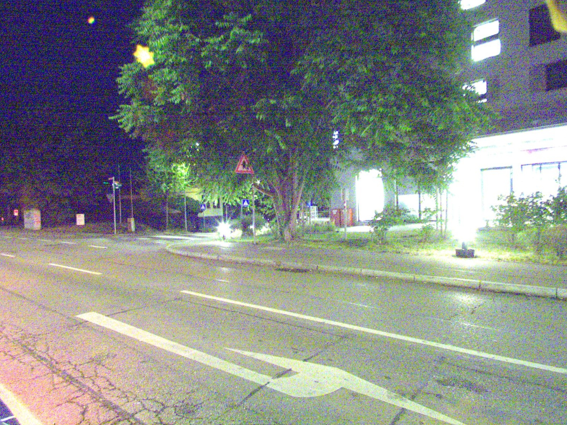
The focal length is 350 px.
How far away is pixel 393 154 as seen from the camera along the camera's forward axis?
12197 millimetres

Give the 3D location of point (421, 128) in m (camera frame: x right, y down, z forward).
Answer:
(4.68, -2.76, 12.37)

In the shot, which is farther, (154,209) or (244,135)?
(154,209)

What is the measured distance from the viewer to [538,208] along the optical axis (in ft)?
33.7

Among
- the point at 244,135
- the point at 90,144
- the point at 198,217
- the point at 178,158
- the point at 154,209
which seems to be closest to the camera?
the point at 244,135

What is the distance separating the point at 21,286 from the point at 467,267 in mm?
9094

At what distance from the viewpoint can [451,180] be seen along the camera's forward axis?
10.7 m

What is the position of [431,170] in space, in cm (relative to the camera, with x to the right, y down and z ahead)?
(428, -118, 1059)

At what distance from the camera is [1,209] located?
38.2m

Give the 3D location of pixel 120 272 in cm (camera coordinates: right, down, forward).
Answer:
(-393, 140, 827)

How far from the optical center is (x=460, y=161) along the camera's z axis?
38.4 ft

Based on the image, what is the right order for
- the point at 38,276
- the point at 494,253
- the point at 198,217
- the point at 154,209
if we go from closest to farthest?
1. the point at 38,276
2. the point at 494,253
3. the point at 154,209
4. the point at 198,217

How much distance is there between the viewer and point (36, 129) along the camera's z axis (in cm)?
2770

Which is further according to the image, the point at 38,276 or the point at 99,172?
the point at 99,172

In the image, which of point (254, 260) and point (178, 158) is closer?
point (254, 260)

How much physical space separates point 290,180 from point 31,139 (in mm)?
25924

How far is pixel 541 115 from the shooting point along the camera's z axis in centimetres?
1763

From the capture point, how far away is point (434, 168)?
10.9m

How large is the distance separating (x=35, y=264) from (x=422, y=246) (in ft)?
37.1

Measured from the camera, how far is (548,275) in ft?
22.0

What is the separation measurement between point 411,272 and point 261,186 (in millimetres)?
8657

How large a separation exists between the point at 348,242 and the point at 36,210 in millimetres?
27326

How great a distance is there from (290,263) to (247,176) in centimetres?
482
